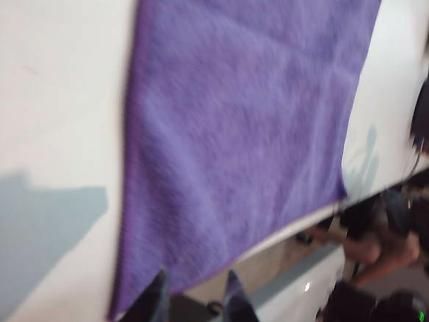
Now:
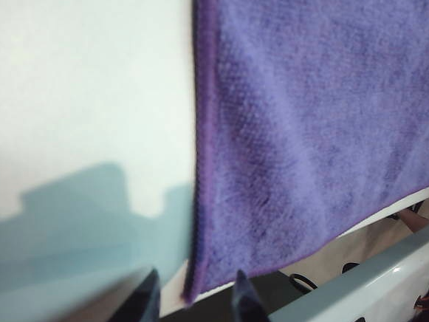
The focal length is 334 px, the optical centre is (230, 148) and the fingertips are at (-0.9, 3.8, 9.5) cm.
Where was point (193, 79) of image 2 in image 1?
[122, 152]
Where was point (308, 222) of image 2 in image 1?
[211, 249]
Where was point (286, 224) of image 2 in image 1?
[194, 252]
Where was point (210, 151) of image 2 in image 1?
[133, 200]
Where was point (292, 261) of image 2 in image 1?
[200, 283]
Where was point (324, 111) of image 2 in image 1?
[221, 164]
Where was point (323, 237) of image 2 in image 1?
[224, 260]
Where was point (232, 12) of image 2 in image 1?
[152, 106]
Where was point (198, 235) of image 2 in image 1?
[121, 265]
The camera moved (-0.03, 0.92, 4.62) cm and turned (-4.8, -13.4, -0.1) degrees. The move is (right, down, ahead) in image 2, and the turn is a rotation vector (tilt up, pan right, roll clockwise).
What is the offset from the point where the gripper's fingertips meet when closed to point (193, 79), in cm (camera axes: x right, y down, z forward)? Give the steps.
Same point in image 1: (122, 152)
Lens distortion: small
Corrected for the turn = (122, 152) rotated by (4.8, 13.4, 0.1) degrees = (204, 124)
Disparity in y = 124 − 79 = 45 px
Pixels from centre = 124 − 148 = -24 px
Depth = (focal length × move down − pixels from centre × move ahead) ÷ disparity = (334 × 0.92 − (-24) × 4.62) ÷ 45 = (307.28 − (-110.88)) ÷ 45 = 418.16 ÷ 45 = 9.3 cm
Right of the camera = (x − centre x) × depth ÷ focal length = (193 − 230) × 9.3 ÷ 334 = -1.0 cm
Down from the camera = (y − centre y) × depth ÷ focal length = (79 − 148) × 9.3 ÷ 334 = -1.9 cm
From the fingertips = (right, down, depth) − fingertips = (-1.0, -1.9, 9.3) − (-0.9, 3.8, 9.5) = (-0.1, -5.7, -0.2) cm
Between the fingers? no
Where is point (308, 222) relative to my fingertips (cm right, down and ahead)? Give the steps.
Same point in image 1: (211, 249)
Lens distortion: small, but the shift is too small to rely on once the turn is undone
Estimated depth ≈ 15.3 cm
Right of the camera = (x − centre x) × depth ÷ focal length = (308 − 230) × 15.3 ÷ 334 = 3.6 cm
Down from the camera = (y − centre y) × depth ÷ focal length = (222 − 148) × 15.3 ÷ 334 = 3.4 cm
From the fingertips = (right, down, depth) − fingertips = (3.6, 3.4, 15.3) − (-0.9, 3.8, 9.5) = (4.5, -0.4, 5.8) cm
Between the fingers? no
